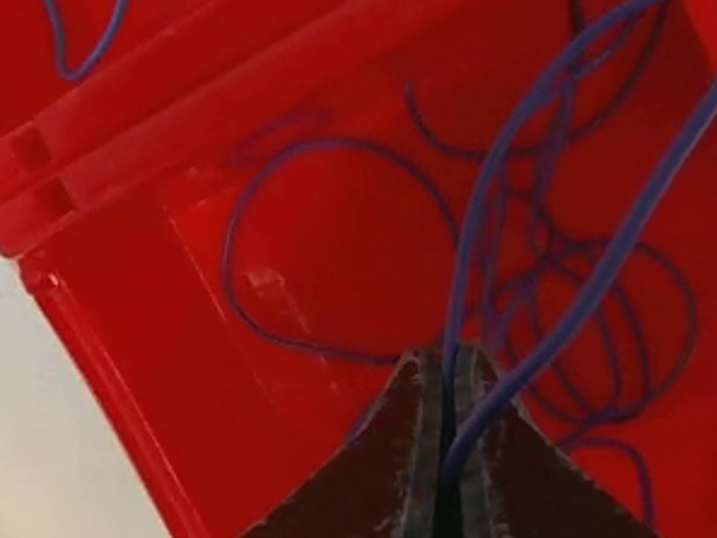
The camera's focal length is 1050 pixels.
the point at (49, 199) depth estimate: 19.8 centimetres
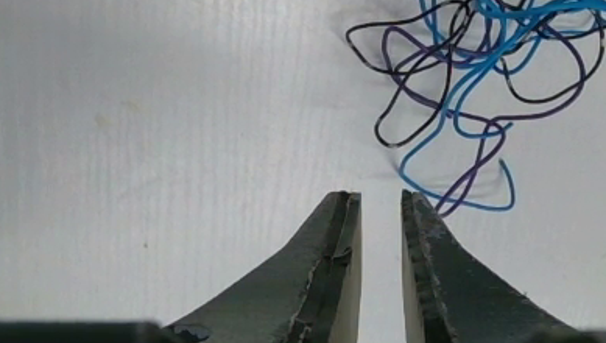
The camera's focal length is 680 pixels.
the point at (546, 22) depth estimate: 26.7 centimetres
